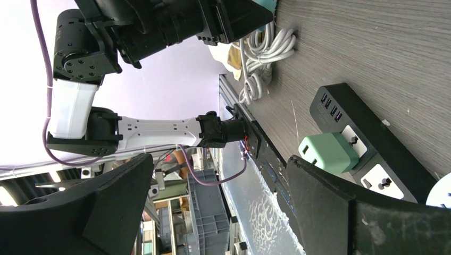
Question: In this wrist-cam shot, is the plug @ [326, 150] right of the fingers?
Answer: Yep.

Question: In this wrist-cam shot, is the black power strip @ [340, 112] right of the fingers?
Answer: Yep.

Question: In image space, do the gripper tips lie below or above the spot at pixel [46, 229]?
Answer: Above.

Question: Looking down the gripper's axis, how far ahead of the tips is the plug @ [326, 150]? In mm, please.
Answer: 51 mm.

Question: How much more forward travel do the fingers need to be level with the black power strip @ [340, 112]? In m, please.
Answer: 0.094 m.

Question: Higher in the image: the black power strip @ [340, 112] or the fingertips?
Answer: The black power strip @ [340, 112].

